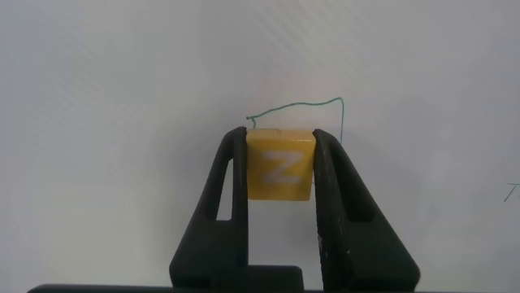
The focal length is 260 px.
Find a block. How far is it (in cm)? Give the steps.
Position in the image: (280, 147)
Endpoints: (279, 199), (281, 129)
Size in pixels = √((281 - 279)² + (199 - 129)²) = 70 px
Physical size ≈ 3.3 cm
Distance = focal length × physical size / size in pixels = 260 × 3.3 / 70 = 12.3 cm
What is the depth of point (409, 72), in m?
0.13
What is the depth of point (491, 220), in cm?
17.5
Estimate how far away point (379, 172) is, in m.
0.16
